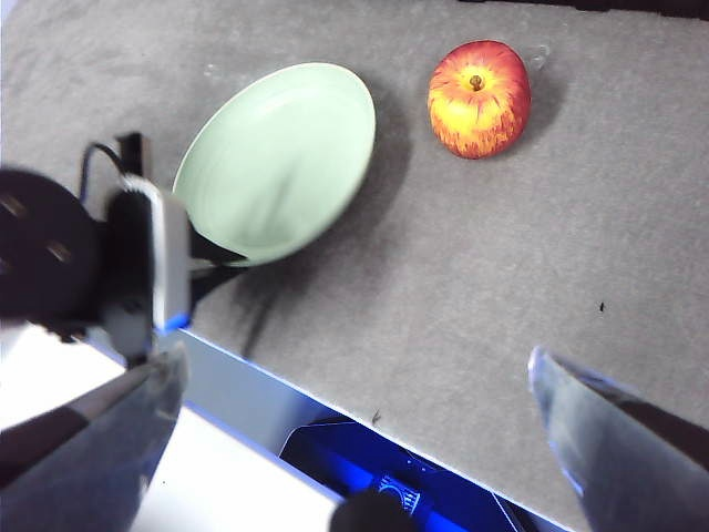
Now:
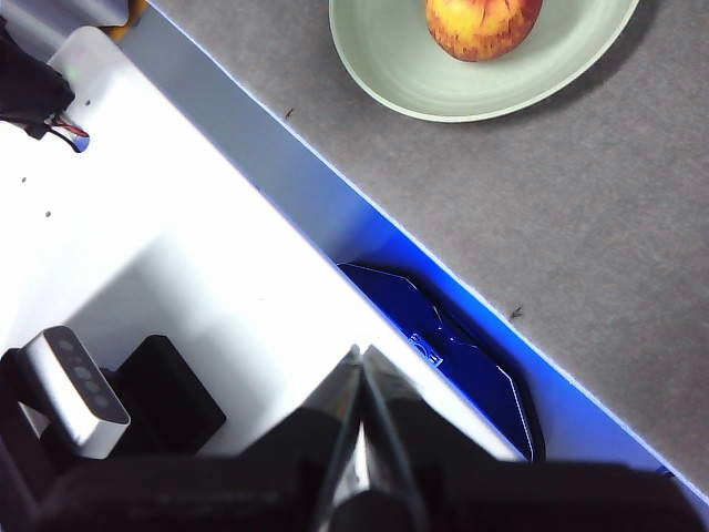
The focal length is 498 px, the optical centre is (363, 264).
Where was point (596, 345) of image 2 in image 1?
[442, 423]
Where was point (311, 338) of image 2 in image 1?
[215, 503]
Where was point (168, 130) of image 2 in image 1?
[67, 354]
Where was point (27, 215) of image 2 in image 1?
out of view
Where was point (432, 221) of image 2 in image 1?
[293, 360]
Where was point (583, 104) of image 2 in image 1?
[378, 237]
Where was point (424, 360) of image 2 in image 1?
[316, 488]
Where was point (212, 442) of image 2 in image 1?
out of view
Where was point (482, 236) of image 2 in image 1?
[334, 360]
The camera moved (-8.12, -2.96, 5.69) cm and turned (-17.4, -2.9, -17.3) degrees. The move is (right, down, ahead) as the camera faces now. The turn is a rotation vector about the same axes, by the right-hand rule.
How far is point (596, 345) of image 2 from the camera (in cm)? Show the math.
In image 1: (442, 423)
Lens distortion: small
Without the rotation = (442, 423) rotated by (17.4, 2.9, 17.3) degrees = (436, 288)
Disparity in x = 436 − 596 = -160 px
Pixels from centre = 436 − 363 = 73 px
Depth = (focal length × move right − pixels from centre × move ahead) / disparity = (498 × (-8.12) − 73 × 5.69) / (-160) = (-4043.76 − 415.37) / (-160) = -4459.13 / (-160) = 27.9 cm
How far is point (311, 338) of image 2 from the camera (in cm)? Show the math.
In image 1: (215, 503)
Lens distortion: small
Without the rotation = (215, 503) rotated by (17.4, 2.9, 17.3) degrees = (215, 291)
Disparity in x = 215 − 311 = -96 px
Pixels from centre = 215 − 363 = -148 px
Depth = (focal length × move right − pixels from centre × move ahead) / disparity = (498 × (-8.12) − (-148) × 5.69) / (-96) = (-4043.76 − (-842.12)) / (-96) = -3201.64 / (-96) = 33.4 cm
